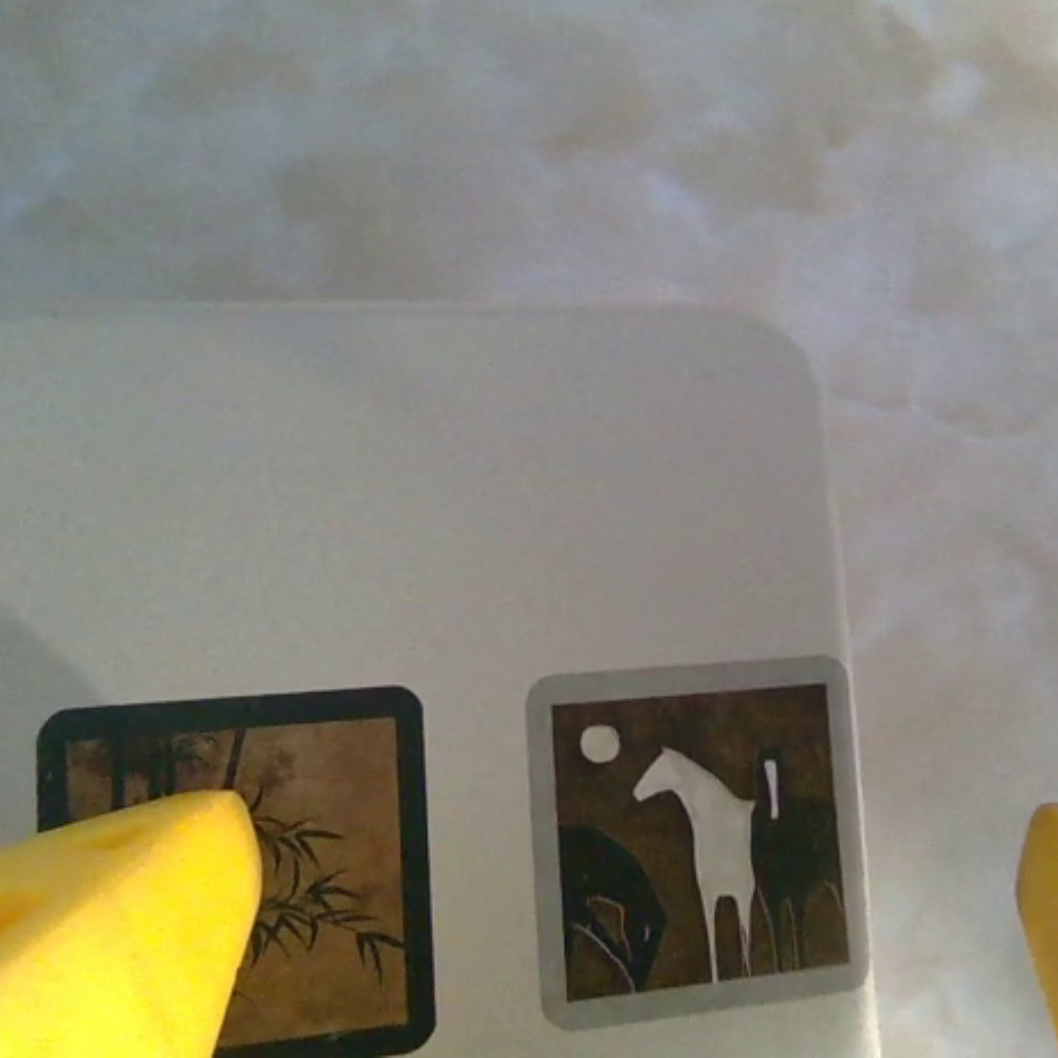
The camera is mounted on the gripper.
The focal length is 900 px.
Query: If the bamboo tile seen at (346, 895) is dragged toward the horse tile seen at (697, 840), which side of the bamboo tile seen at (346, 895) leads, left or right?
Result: right
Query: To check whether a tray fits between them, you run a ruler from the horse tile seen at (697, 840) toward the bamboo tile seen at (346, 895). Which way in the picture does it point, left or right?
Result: left
